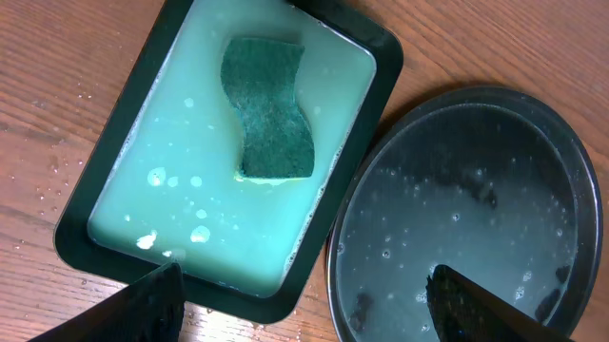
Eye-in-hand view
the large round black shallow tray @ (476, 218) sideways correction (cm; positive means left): -19.3
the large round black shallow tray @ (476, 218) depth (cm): 35.0
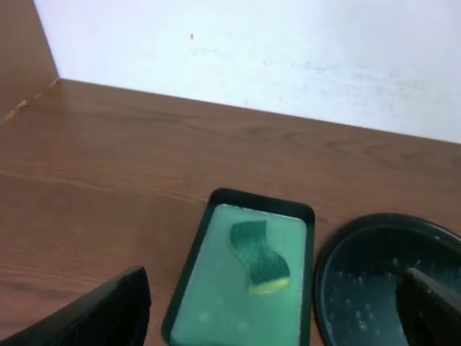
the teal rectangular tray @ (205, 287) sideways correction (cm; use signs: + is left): 10.3
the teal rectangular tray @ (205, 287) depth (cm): 46.1
